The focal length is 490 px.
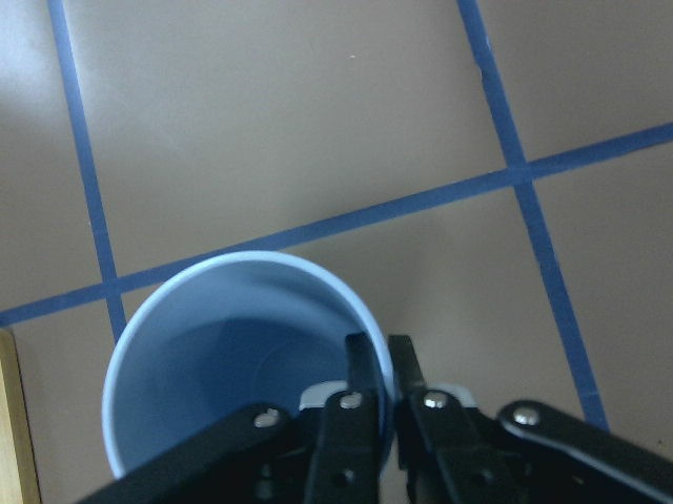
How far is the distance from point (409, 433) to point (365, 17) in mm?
235

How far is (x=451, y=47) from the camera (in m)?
0.265

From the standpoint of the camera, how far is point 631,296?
0.244m

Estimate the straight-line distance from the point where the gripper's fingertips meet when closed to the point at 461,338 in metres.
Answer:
0.109

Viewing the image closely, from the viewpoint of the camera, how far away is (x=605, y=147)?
0.820 feet

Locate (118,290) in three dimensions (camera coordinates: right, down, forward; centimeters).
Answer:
(-13.3, 2.4, 28.9)

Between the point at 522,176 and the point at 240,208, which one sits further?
the point at 240,208

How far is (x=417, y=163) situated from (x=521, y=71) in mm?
72

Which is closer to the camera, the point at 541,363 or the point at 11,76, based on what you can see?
the point at 541,363

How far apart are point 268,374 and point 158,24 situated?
218 mm

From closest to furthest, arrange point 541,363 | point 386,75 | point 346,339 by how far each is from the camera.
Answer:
point 346,339 → point 541,363 → point 386,75

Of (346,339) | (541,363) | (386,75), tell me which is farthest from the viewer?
(386,75)

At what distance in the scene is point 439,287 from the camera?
0.850 ft

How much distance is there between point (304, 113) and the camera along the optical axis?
0.276m

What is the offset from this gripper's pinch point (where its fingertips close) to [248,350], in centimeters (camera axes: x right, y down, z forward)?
(-5.3, 0.4, 5.2)

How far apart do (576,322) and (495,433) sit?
0.552 feet

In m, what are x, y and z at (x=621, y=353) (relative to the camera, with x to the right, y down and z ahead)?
(0.137, 0.051, 0.243)

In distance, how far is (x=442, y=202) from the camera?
26.1 centimetres

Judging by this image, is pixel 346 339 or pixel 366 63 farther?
pixel 366 63

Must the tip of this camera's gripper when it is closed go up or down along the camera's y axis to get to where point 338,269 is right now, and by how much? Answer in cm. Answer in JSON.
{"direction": "up", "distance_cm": 2.8}

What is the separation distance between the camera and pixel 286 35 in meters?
0.281

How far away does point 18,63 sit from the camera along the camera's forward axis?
30.9cm

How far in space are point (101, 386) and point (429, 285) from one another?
7.83 inches

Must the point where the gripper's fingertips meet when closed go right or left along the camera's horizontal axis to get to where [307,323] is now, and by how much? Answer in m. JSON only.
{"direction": "left", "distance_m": 0.028}

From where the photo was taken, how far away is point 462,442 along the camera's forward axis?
0.098m

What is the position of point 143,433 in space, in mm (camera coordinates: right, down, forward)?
(-64, 58, 156)

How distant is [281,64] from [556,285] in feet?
0.630
